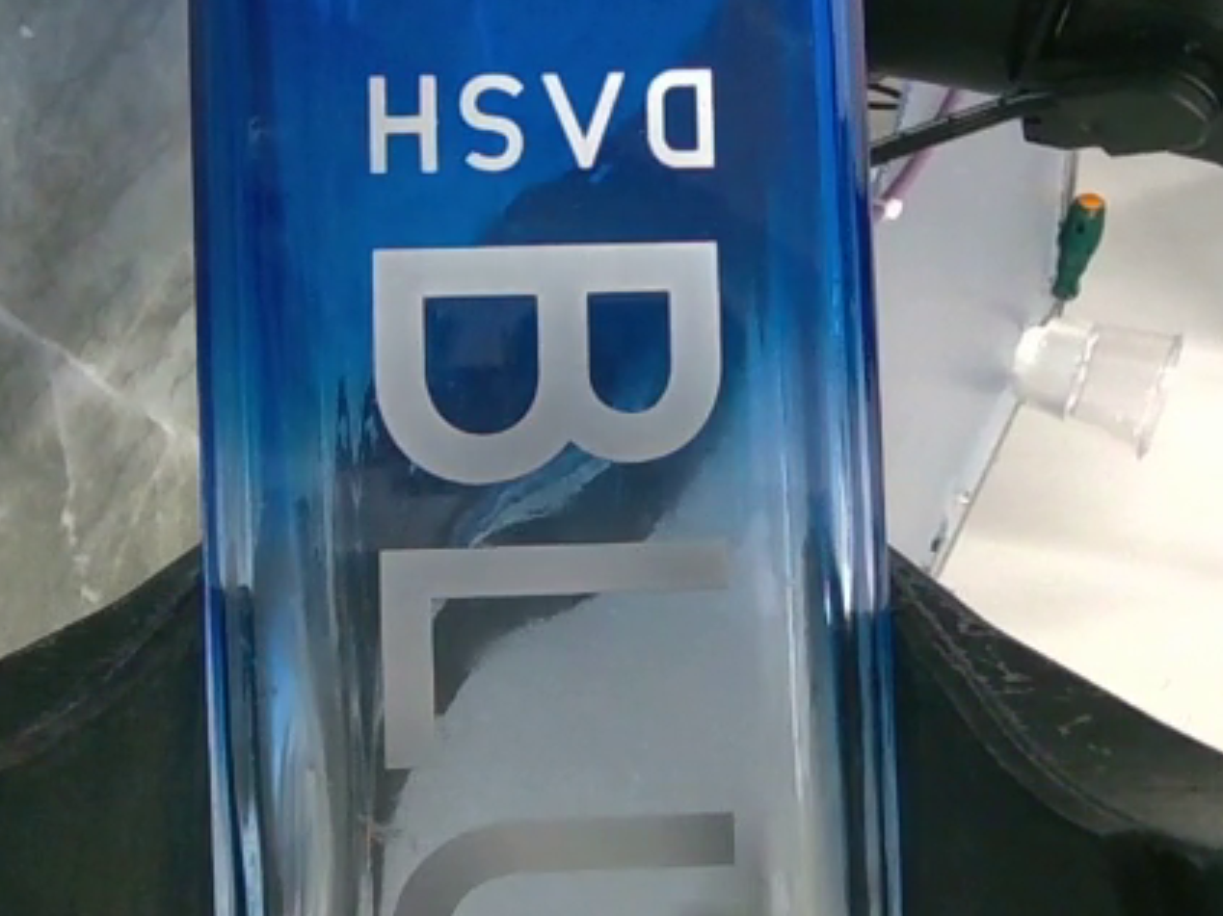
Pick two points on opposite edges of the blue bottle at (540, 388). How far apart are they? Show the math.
Real span ~ 5.6 cm
Edge pixels: (202, 398), (870, 379)
Span in the image = sqrt((870 - 202)**2 + (398 - 379)**2) = 668 px
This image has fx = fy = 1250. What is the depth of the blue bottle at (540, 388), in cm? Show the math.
Depth = focal length * real span / span in the image = 1250 * 5.6 / 668 = 10.5 cm
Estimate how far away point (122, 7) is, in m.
0.19
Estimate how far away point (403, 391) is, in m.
0.10
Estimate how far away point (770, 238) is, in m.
0.11
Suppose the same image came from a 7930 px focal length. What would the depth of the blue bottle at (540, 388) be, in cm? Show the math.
Depth = focal length * real span / span in the image = 7930 * 5.6 / 668 = 66.5 cm
